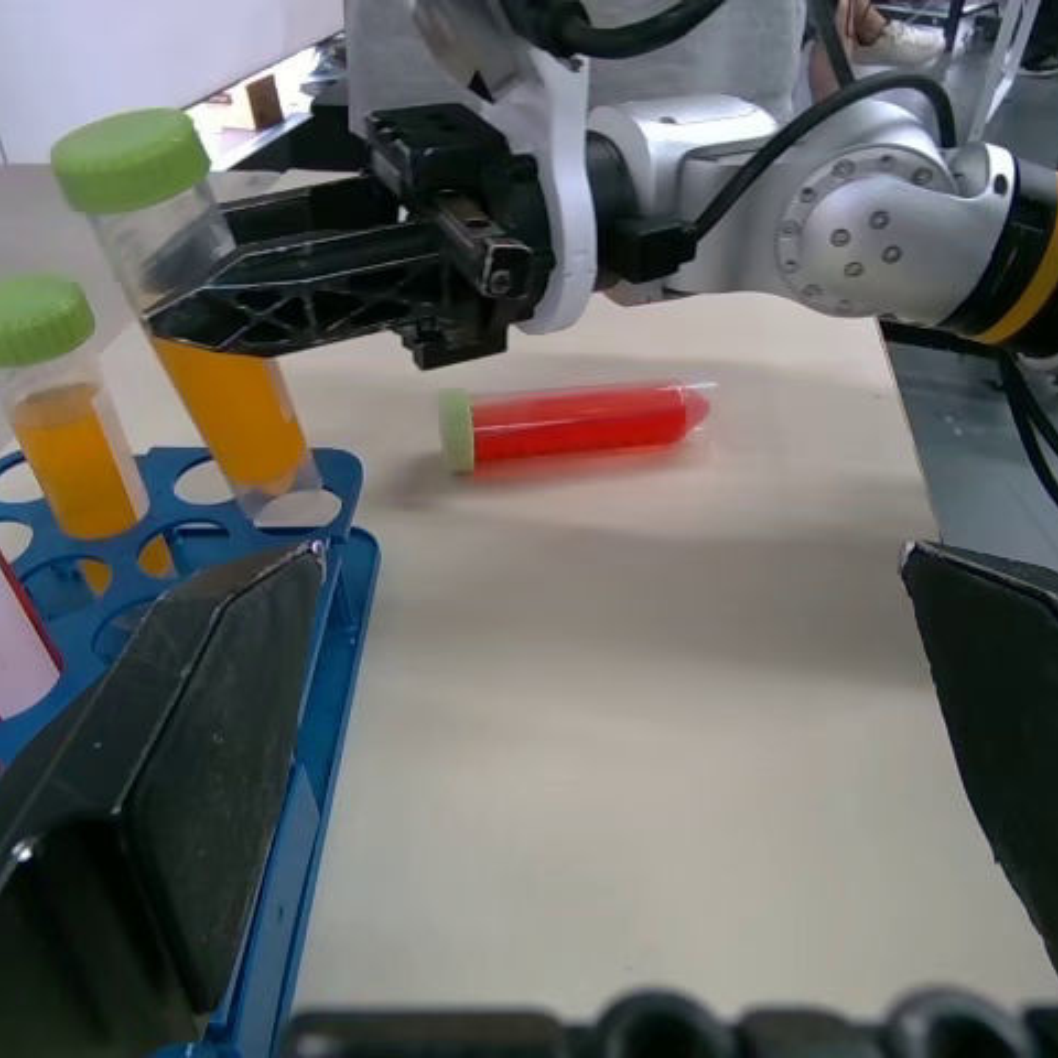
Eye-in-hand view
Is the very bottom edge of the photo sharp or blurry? Blurry
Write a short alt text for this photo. Robot arm gripping a capped tube at a blue rack
How far off is the red tube located at (571, 422) from whoever took this picture (millimeters)? Number only. 346
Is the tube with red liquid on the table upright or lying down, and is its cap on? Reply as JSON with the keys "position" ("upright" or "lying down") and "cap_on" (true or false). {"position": "lying down", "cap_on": true}
Jaw opening for the red tube located at (571, 422) (millimeters)? Number only. 26
